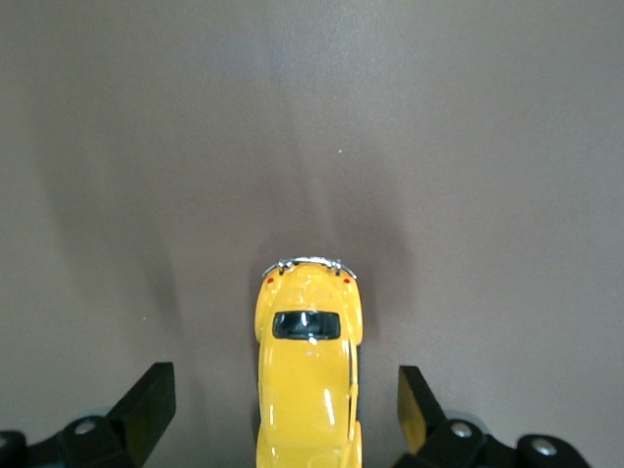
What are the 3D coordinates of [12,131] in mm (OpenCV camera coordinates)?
(-139, -47, 176)

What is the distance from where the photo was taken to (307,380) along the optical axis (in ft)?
0.48

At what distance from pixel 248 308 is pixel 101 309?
2.82 inches

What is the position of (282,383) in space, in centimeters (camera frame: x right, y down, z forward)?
(-1.1, 5.8, 14.8)

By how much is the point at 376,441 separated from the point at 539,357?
0.09 metres

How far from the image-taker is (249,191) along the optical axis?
175 mm

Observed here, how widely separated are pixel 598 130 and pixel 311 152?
12.8cm

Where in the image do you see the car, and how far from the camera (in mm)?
(308,377), 147 mm

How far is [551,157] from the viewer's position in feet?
0.55

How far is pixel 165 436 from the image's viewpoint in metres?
0.19

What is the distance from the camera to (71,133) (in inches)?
6.90

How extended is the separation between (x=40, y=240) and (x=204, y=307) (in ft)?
0.28

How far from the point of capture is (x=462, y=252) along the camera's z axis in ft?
0.57

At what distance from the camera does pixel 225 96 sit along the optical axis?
0.562ft

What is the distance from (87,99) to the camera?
0.17m
